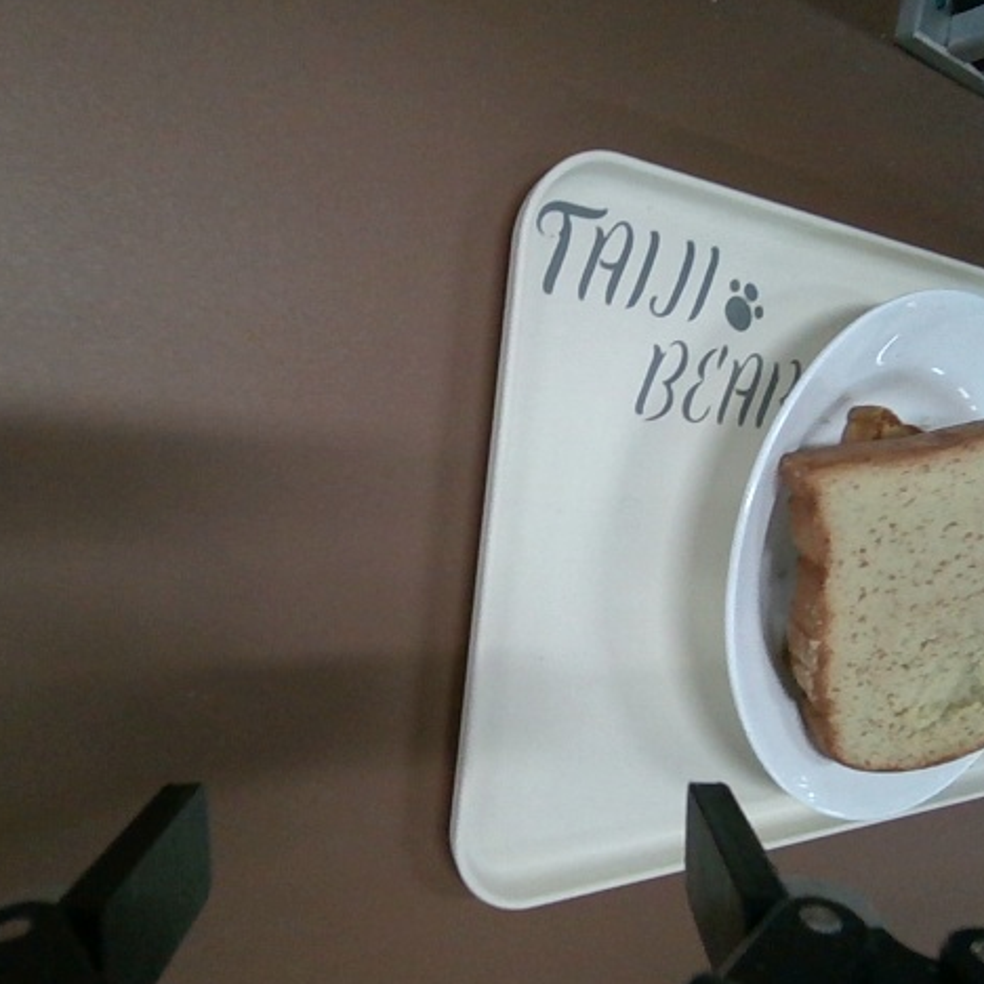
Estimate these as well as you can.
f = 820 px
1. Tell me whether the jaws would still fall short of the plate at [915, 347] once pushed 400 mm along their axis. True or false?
false
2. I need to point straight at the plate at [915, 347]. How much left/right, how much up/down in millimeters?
181 mm to the right and 107 mm up
